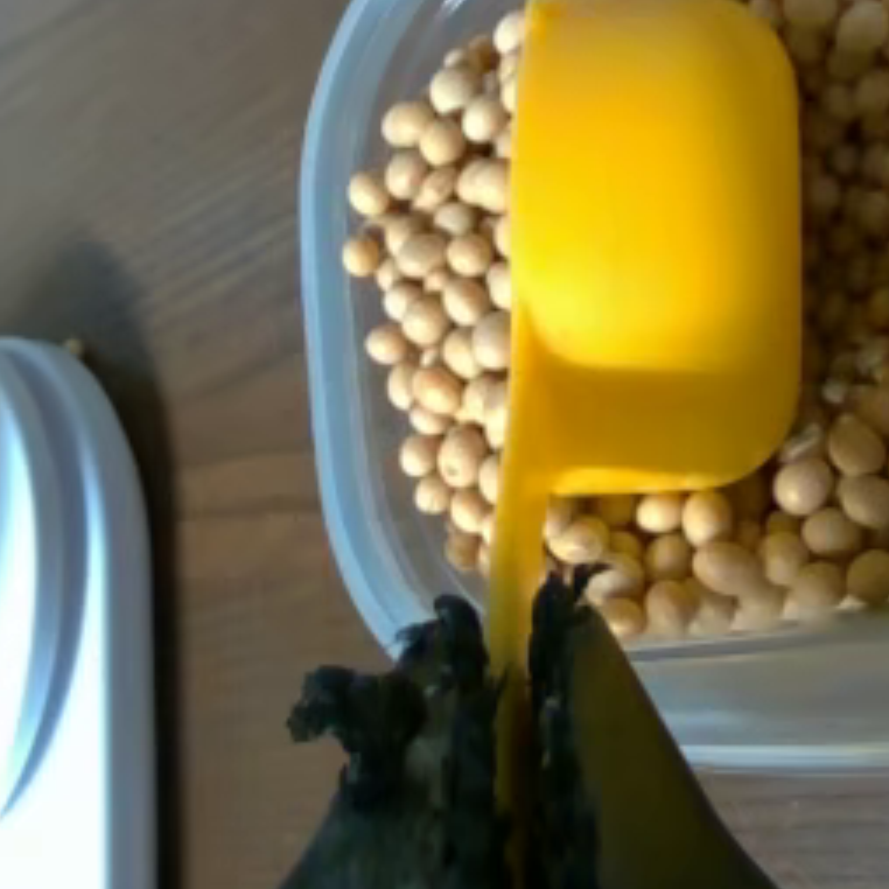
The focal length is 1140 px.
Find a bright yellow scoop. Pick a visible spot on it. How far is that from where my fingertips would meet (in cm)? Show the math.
Where the fingertips would meet: pixel (476, 721), depth ≈ 9.5 cm
Bright yellow scoop: pixel (656, 117), depth ≈ 12.0 cm
Ahead = object depth - fingertip depth = 12.0 - 9.5 = 2.5 cm
Right of the fingertips ≈ 1.9 cm
Down from the fingertips ≈ -5.5 cm
Distance = √(ahead² + right² + down²) = √(2.5² + 1.9² + (-5.5)²) = 6.3 cm
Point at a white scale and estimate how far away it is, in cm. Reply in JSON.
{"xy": [5, 838], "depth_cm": 30.1}
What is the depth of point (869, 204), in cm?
14.7
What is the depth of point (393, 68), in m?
0.173
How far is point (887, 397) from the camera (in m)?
0.138
